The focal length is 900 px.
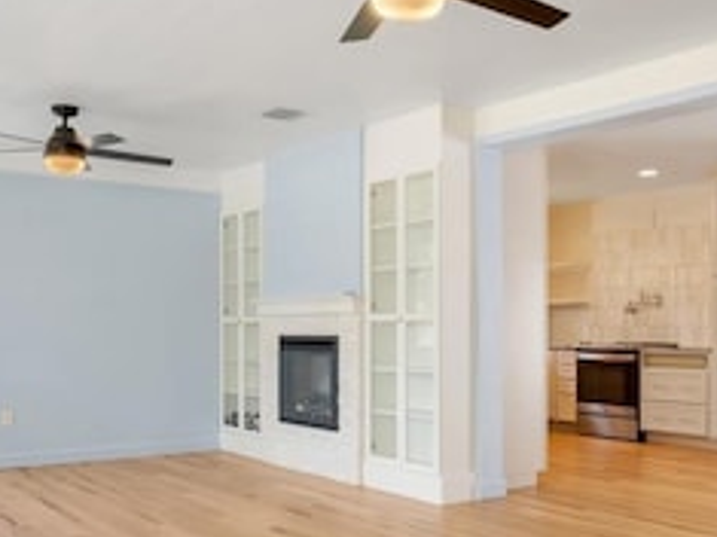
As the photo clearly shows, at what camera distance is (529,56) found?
15.4ft

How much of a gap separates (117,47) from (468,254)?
95.2 inches

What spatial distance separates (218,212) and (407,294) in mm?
2896

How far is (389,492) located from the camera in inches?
235

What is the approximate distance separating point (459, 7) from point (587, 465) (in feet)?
14.3

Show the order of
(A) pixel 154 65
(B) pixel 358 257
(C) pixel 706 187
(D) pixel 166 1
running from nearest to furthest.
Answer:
(D) pixel 166 1, (A) pixel 154 65, (B) pixel 358 257, (C) pixel 706 187

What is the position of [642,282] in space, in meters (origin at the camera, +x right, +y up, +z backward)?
(2.87, -0.15, -8.82)

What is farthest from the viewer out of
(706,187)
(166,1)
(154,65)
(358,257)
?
(706,187)

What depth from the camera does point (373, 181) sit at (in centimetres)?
640

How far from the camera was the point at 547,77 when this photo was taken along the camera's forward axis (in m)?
5.11

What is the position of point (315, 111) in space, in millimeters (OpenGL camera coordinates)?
(-253, 1012, -6032)

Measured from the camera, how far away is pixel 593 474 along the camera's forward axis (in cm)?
662

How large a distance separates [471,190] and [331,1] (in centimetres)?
217

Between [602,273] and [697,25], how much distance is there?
5334 millimetres

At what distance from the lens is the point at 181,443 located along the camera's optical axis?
8.07m

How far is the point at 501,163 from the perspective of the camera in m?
6.06

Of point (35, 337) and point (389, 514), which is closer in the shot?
point (389, 514)

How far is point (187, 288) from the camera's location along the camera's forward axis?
8.23 meters

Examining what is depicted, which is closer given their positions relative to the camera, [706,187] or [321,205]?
[321,205]

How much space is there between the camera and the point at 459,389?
571 cm

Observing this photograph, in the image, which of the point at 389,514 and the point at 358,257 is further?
the point at 358,257

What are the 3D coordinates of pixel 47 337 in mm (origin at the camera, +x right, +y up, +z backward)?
(-2505, -583, -7555)

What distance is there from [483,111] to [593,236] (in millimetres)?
3907
